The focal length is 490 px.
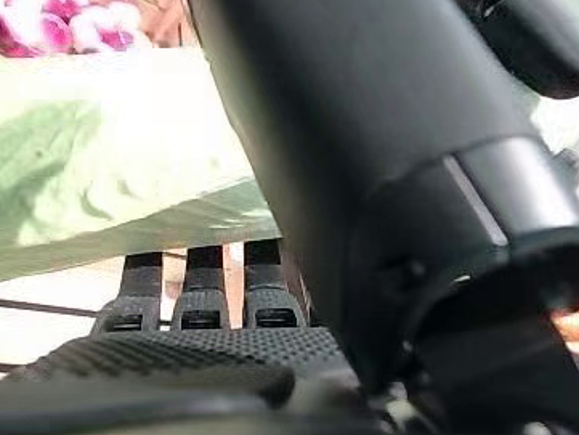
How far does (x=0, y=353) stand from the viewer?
509 millimetres

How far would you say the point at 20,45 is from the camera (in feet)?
2.330

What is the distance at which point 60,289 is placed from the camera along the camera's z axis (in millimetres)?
587

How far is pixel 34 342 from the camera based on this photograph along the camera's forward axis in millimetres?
537

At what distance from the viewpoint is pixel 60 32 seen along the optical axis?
2.563 feet

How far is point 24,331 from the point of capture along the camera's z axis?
536 millimetres
